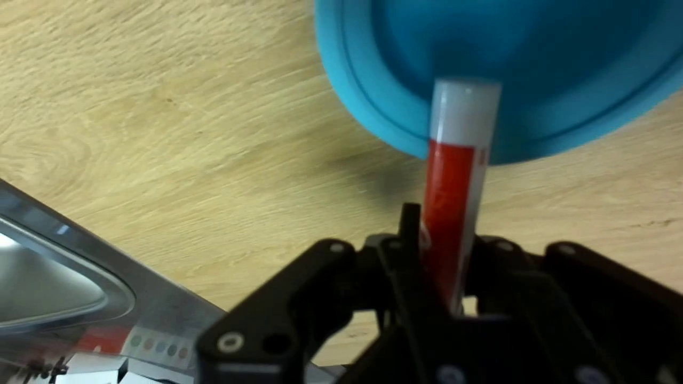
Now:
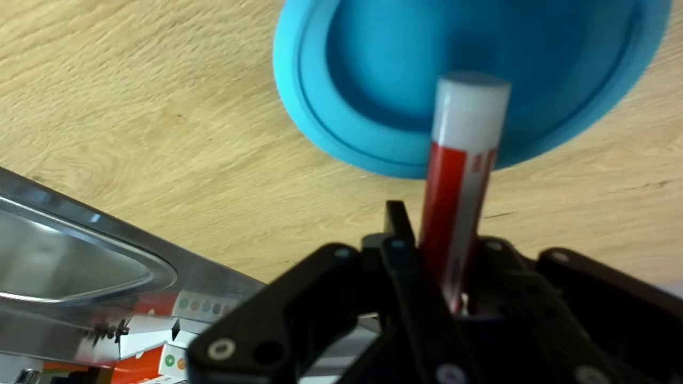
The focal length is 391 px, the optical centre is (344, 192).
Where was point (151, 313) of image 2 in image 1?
[97, 351]
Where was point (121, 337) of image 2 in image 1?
[58, 377]
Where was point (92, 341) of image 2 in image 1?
[22, 380]
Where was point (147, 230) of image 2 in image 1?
[110, 241]
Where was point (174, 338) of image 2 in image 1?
[119, 380]
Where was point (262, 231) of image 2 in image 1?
[241, 252]
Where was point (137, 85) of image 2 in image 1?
[127, 58]
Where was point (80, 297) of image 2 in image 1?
[17, 324]
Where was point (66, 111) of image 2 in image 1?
[39, 83]
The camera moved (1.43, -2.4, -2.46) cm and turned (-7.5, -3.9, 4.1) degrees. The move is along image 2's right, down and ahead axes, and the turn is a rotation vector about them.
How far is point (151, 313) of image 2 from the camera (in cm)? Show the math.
Match in image 1: (97, 351)
Lens distortion: small
Without the rotation = (97, 351) rotated by (7.5, 3.9, -4.1) degrees = (152, 304)
Parallax in y = 304 - 313 = -9 px, too small to triangulate
Estimated depth: about 62.2 cm
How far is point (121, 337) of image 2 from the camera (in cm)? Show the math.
Match in image 1: (58, 377)
Lens distortion: small
Without the rotation = (58, 377) rotated by (7.5, 3.9, -4.1) degrees = (121, 328)
Parallax in y = 328 - 337 = -9 px, too small to triangulate
Estimated depth: about 75.8 cm
